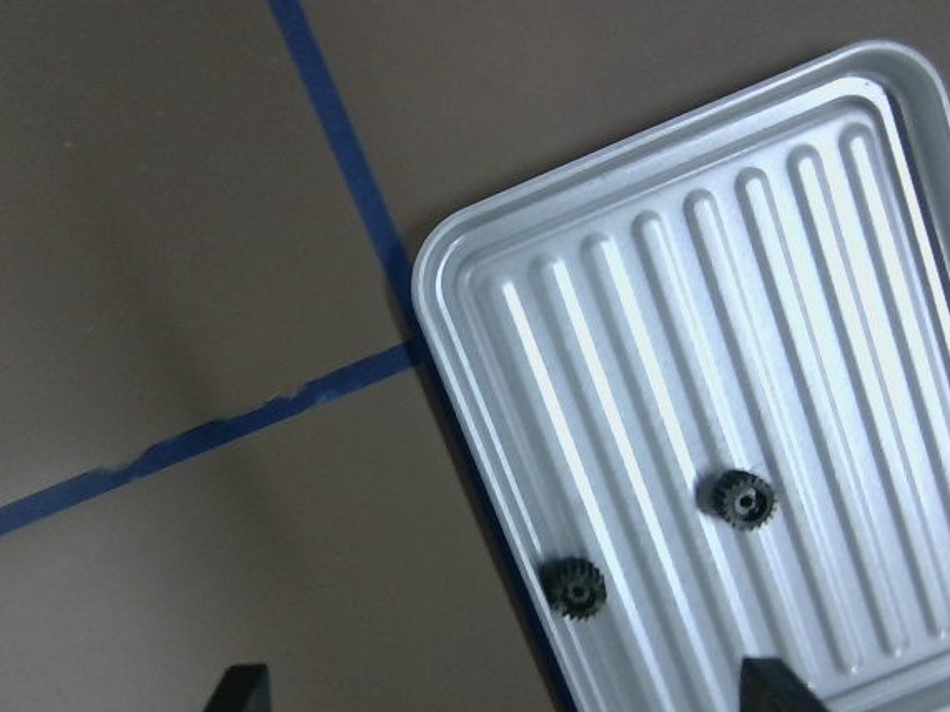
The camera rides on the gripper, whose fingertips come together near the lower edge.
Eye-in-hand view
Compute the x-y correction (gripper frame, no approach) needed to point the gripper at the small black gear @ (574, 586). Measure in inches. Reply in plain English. Aligning the claw with the small black gear @ (574, 586) in the end effector's frame takes 1.5 inches to the right and 1.2 inches down.
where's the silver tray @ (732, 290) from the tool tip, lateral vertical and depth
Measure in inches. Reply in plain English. You'd move 3.8 inches to the right, 3.3 inches up and 5.5 inches forward.
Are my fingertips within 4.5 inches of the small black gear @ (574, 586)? nope
